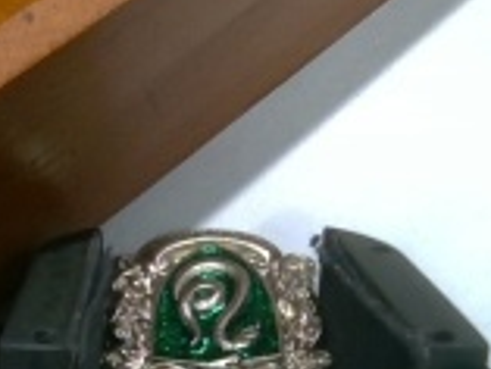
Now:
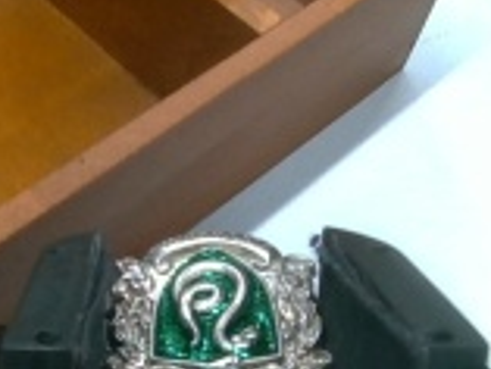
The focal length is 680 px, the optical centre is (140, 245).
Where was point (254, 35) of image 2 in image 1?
out of view
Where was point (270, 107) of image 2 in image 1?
out of view
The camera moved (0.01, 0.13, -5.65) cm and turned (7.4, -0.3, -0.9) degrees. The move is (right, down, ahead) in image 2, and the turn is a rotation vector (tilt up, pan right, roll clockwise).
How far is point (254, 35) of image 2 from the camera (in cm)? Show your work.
In image 1: out of view, so can't triangulate
Depth ≈ 15.1 cm
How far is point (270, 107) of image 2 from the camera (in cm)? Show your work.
In image 1: out of view, so can't triangulate
Depth ≈ 16.2 cm
